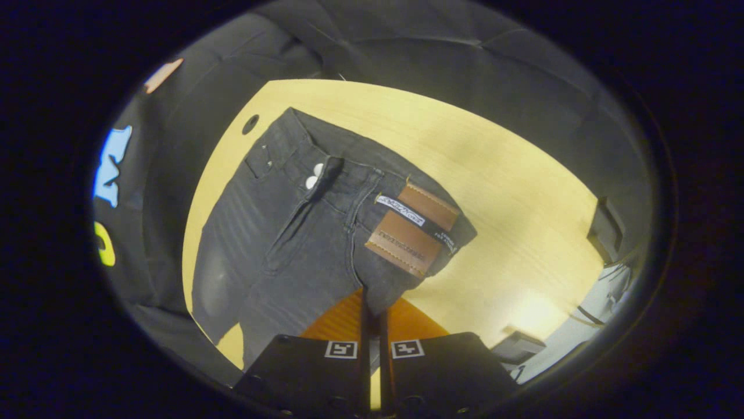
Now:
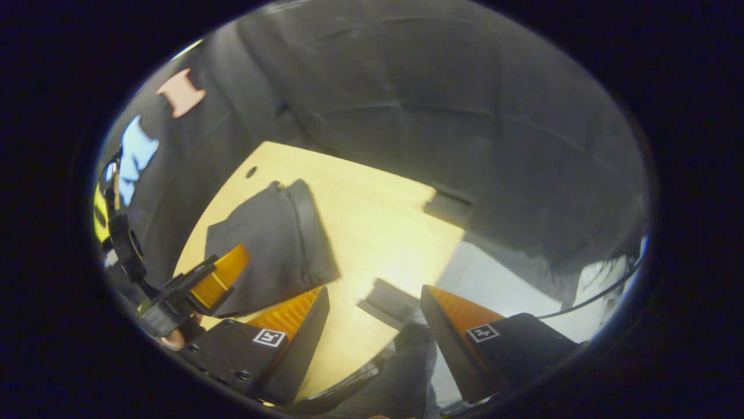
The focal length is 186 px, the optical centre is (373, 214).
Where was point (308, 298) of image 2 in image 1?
moved
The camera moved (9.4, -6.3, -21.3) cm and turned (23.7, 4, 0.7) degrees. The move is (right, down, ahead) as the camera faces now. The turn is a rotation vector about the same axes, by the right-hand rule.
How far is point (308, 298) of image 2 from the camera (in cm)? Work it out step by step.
In image 1: it moved, so can't triangulate
Depth by eye ≈ 11.7 cm
